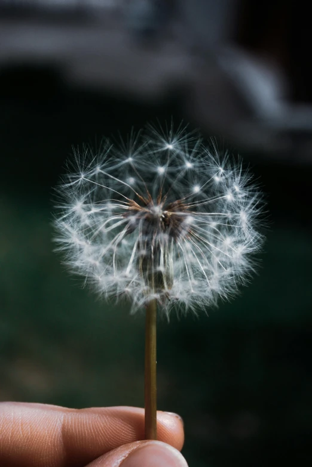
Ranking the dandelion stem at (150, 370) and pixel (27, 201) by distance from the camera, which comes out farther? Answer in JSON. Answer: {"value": "pixel (27, 201)"}
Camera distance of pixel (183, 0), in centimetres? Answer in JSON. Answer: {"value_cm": 21.0}
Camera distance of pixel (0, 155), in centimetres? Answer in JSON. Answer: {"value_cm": 21.9}
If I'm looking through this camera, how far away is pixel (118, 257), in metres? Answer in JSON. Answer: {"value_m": 0.160}
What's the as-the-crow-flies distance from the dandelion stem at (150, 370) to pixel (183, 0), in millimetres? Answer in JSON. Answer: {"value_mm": 120}
